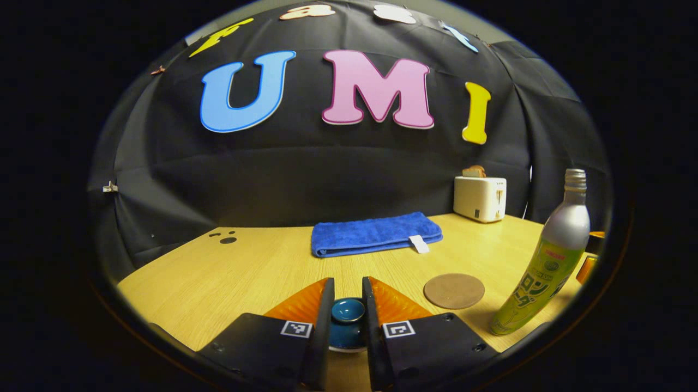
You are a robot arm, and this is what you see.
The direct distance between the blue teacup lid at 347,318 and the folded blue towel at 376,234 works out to 33 centimeters.
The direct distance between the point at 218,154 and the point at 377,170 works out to 50 centimeters.
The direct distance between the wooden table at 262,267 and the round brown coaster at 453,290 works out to 34 centimeters.
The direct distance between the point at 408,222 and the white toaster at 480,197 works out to 27 centimeters.
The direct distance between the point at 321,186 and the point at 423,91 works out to 49 centimeters.
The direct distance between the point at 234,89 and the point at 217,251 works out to 53 centimeters.
